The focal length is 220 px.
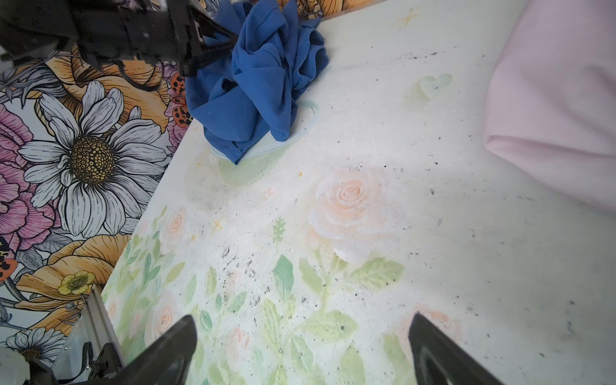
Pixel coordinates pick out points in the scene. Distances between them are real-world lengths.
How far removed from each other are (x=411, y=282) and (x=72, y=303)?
2.527ft

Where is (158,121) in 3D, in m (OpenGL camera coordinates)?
(-0.399, 0.210, -0.598)

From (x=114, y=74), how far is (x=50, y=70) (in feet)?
0.345

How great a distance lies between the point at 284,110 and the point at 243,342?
1.029 ft

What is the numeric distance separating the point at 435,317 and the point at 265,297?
19.1 centimetres

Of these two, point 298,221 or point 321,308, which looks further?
point 298,221

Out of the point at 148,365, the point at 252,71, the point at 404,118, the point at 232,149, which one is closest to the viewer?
the point at 148,365

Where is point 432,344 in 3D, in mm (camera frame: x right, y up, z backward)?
(46, -46, -75)

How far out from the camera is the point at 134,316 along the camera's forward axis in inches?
16.80

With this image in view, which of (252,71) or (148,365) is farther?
(252,71)

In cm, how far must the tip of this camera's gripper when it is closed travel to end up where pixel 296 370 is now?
18.0

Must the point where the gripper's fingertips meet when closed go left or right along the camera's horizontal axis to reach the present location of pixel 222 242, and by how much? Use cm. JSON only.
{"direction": "left", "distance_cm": 13.5}

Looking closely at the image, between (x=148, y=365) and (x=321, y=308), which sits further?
(x=321, y=308)

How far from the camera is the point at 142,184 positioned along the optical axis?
0.598 meters

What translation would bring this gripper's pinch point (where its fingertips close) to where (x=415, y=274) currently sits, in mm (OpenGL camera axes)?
(108, -13, -109)

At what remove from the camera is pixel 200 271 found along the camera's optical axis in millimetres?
369

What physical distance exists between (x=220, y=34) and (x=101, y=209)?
49.9cm

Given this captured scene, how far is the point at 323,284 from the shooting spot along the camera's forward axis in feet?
0.813

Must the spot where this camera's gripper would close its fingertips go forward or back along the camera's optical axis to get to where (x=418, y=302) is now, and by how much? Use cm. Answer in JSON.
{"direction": "forward", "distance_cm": 10.1}

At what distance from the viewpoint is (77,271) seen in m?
0.532

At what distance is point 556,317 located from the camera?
151mm

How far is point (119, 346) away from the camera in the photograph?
41.5 centimetres

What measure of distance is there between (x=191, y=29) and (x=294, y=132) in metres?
0.196

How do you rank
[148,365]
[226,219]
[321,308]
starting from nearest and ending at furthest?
[148,365] → [321,308] → [226,219]

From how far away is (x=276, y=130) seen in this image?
1.155ft

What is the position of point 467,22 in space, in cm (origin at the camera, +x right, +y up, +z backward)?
(20.4, 20.8, -26.7)

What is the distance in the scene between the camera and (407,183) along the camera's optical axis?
0.237 metres
